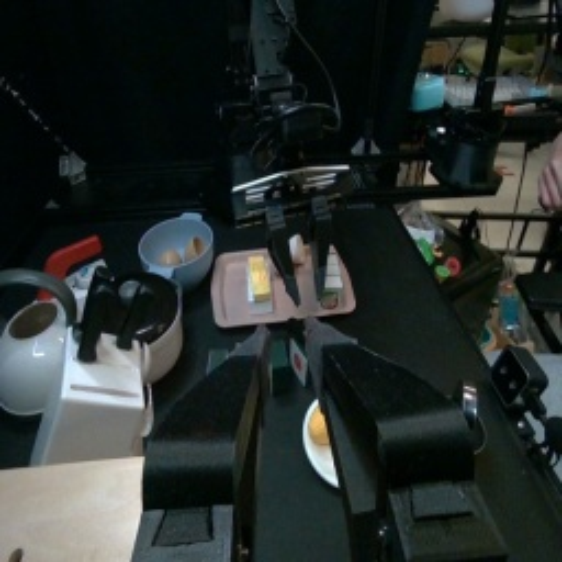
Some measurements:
Distance, the spot at (506, 334) to the wooden tray @ (229, 282)? Answer in a sentence.
=> The Euclidean distance from the spot at (506, 334) to the wooden tray @ (229, 282) measures 146.1 cm.
Is the wooden tray @ (229, 282) further away from the camera than the spot at (82, 437)?
=> Yes.
In terms of distance from the camera, does the spot at (523, 266) exceed the spot at (282, 459)?
=> Yes.
Depth ordering question: the spot at (506, 334) in front of the spot at (484, 385) relative to the camera?
=> No.
